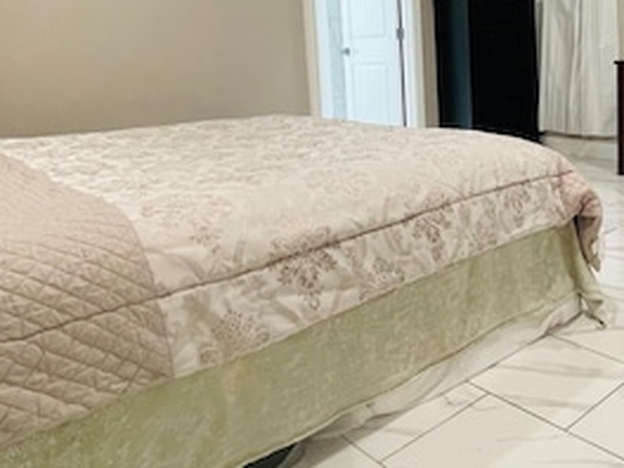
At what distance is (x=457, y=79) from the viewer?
161 inches

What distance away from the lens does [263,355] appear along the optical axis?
1349mm

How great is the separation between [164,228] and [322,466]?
67cm

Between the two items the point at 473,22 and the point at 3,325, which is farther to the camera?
the point at 473,22

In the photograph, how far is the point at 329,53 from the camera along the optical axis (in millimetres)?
5325

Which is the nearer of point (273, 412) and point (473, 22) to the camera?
point (273, 412)

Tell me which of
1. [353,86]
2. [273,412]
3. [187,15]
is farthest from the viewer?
[353,86]

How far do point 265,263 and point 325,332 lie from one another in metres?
0.25

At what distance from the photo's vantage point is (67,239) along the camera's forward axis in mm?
1133

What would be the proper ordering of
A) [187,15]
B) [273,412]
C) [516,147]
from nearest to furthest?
[273,412], [516,147], [187,15]

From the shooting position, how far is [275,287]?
128 cm

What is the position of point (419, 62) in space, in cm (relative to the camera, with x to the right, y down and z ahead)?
(77, -124, 412)

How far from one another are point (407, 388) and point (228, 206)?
0.68 metres

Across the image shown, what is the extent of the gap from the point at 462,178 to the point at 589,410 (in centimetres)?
67

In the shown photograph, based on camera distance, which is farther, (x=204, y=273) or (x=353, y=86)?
(x=353, y=86)

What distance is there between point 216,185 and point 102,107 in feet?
6.53

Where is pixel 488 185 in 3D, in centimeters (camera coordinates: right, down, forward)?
(48, -13, 158)

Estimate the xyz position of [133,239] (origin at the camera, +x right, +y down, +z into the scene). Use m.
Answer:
(-0.28, -0.01, 1.16)

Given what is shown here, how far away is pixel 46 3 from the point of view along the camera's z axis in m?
2.99

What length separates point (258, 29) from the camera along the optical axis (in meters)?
3.52

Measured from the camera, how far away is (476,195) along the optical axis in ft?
5.11

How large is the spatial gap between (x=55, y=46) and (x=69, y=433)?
2368 millimetres

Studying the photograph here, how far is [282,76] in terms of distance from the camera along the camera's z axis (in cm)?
366
